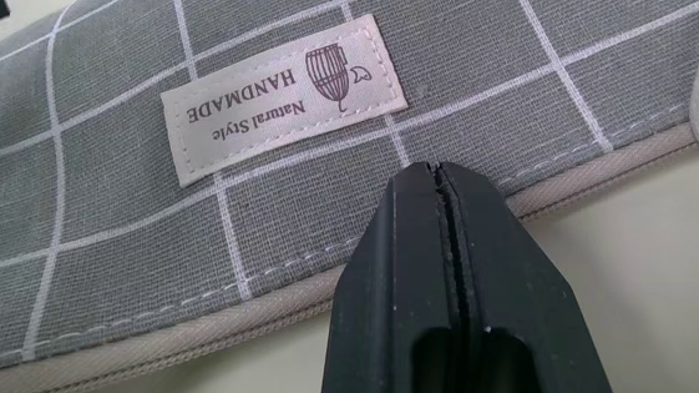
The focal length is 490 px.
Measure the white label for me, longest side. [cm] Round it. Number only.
5
